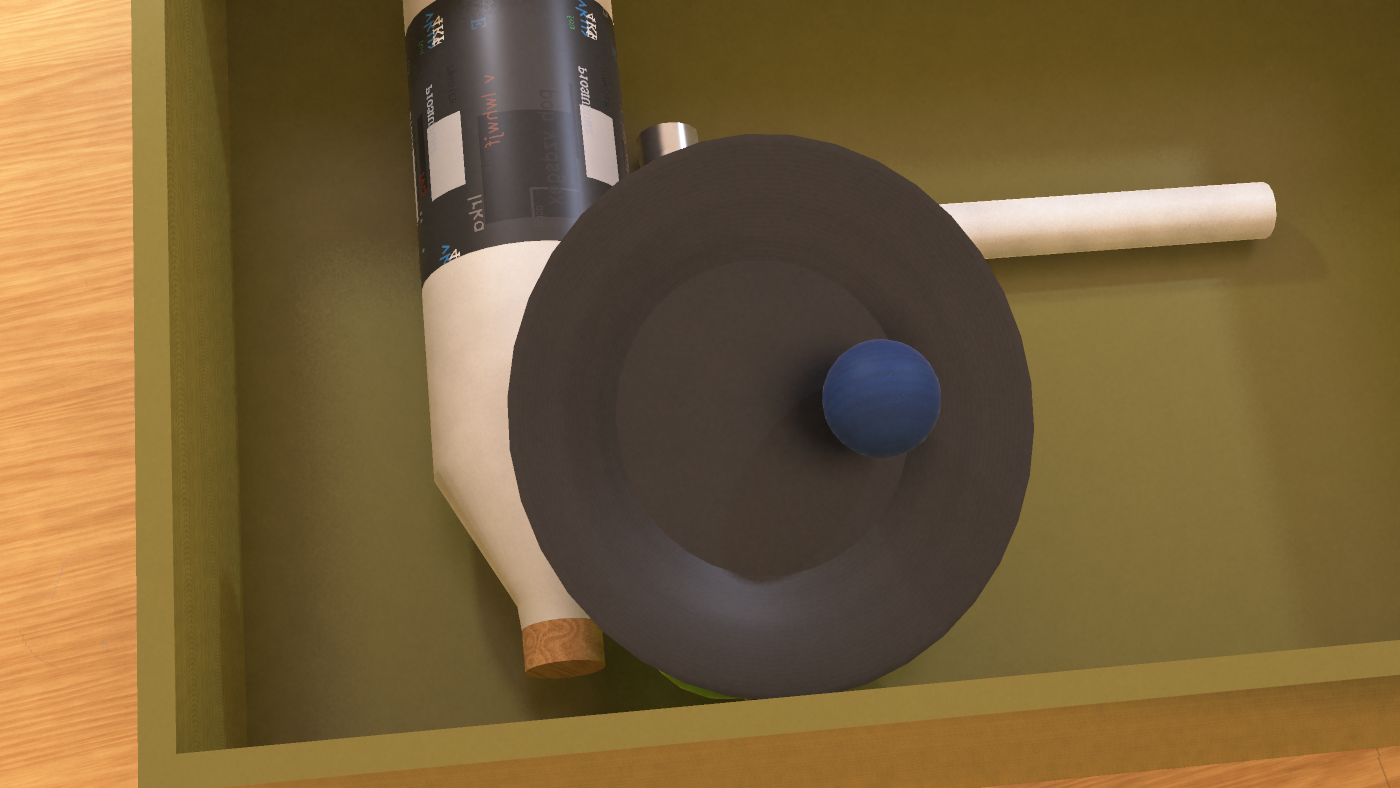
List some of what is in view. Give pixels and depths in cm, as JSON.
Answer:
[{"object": "plate", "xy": [732, 434], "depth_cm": 68.4}, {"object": "bottle", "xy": [488, 243], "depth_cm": 72.0}]

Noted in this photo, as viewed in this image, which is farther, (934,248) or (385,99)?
(385,99)

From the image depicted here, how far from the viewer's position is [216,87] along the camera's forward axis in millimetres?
784

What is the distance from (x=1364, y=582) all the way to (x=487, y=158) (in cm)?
40.5

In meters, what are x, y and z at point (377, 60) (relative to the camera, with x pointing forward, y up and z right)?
(0.839, 0.148, -0.143)

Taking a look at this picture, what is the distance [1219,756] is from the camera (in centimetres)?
74.4

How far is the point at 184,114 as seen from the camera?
0.681 m

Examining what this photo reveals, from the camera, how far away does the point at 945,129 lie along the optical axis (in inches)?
33.59

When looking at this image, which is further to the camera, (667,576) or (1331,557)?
(1331,557)

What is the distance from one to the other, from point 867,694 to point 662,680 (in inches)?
7.05

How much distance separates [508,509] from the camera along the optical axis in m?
0.698

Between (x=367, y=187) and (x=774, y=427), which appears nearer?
(x=774, y=427)

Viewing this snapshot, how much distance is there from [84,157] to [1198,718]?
51.2 cm

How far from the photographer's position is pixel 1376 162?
86.8 centimetres

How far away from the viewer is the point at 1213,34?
34.80 inches

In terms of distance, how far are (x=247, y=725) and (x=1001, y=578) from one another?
0.308 m

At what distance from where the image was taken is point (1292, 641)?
0.783 m

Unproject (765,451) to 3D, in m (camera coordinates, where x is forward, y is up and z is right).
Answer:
(0.688, -0.021, 0.024)
